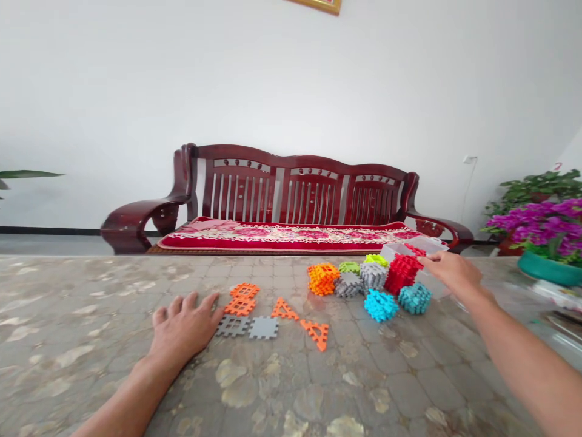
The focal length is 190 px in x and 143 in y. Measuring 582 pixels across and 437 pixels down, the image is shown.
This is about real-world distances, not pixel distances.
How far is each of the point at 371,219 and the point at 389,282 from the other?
1.082m

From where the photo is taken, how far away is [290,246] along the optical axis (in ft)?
3.154

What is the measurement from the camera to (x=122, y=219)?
83.5 centimetres

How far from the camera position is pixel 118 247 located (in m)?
0.883

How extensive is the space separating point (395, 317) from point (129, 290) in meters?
0.603

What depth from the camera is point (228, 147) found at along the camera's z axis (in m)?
1.273

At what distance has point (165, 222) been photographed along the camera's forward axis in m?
1.112

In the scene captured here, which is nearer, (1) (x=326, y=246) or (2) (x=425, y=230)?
(1) (x=326, y=246)

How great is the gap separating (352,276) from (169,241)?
2.724 ft

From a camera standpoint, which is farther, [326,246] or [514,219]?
[326,246]

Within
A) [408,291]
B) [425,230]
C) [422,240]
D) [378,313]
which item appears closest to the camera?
[378,313]

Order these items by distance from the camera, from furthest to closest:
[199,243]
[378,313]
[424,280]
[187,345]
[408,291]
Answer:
[199,243] > [424,280] > [408,291] > [378,313] > [187,345]

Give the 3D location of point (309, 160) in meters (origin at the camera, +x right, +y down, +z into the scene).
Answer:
(0.139, -0.549, 1.336)

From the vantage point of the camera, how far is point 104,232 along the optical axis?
0.829 metres

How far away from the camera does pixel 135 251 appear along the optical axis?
0.898 metres

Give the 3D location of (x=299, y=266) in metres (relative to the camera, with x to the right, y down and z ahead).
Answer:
(0.030, 0.195, 0.595)

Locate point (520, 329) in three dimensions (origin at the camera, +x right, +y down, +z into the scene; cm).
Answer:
(30.6, 19.7, 21.8)

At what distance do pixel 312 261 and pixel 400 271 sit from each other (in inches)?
10.66

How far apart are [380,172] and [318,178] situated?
50.5 centimetres

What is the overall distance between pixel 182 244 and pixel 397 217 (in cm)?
149.2

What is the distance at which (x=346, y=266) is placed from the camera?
558 mm

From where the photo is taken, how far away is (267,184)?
1357 mm
